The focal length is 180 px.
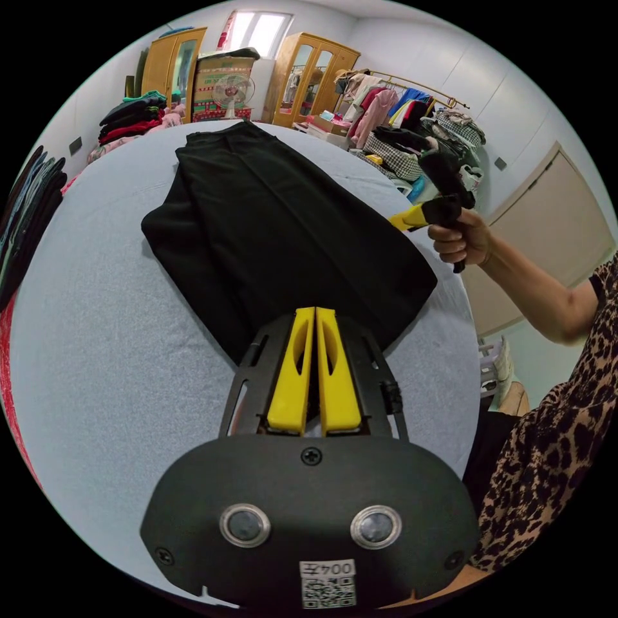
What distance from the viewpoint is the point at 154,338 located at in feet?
0.40

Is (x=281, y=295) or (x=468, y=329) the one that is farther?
(x=468, y=329)

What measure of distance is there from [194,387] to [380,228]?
28.5 cm

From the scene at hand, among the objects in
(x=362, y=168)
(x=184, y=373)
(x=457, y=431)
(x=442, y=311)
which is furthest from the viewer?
(x=362, y=168)

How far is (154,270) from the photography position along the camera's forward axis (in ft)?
0.47

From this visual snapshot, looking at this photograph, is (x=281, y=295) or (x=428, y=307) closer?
(x=281, y=295)

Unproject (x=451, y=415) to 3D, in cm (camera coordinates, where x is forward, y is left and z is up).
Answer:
(17.7, -18.5, -13.4)

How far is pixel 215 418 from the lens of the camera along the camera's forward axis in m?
0.12

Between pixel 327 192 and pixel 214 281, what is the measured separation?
0.22 meters

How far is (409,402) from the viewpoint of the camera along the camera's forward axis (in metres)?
0.17

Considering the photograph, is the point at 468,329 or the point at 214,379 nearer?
the point at 214,379

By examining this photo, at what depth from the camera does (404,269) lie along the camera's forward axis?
0.730ft

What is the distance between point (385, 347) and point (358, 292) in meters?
0.06

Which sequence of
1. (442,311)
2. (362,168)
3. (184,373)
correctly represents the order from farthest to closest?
(362,168) → (442,311) → (184,373)

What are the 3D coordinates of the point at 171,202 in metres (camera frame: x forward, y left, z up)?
(0.167, 0.187, 0.149)

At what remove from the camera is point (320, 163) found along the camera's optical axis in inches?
13.68

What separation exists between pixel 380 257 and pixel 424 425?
21.2 centimetres

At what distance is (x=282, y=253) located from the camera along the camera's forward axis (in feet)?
0.58

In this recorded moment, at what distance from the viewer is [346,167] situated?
38.1 cm

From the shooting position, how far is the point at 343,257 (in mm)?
200

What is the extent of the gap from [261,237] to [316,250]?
0.06 metres

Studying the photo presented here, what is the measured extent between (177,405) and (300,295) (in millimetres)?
144

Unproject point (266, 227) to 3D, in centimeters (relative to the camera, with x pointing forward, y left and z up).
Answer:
(18.4, 5.1, 9.7)
